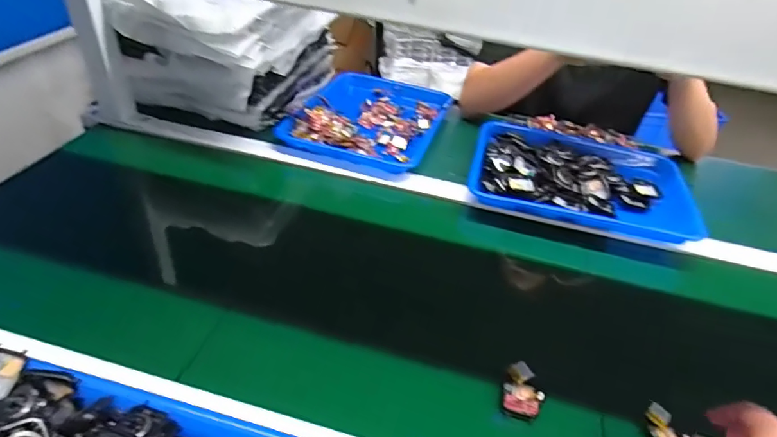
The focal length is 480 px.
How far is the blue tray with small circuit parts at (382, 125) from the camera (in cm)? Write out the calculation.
Edge pixels: (283, 118), (425, 155)
Actual size ≈ 27.9 cm
Apparent size = √((425 - 283)² + (155 - 118)²) = 147 px
Distance = focal length · actual size / apparent size = 480 · 27.9 / 147 = 91.1 cm
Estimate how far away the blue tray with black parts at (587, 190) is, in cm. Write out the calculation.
Edge pixels: (469, 167), (703, 218)
Actual size ≈ 39.0 cm
Apparent size = √((703 - 469)² + (218 - 167)²) = 239 px
Distance = focal length · actual size / apparent size = 480 · 39.0 / 239 = 78.3 cm
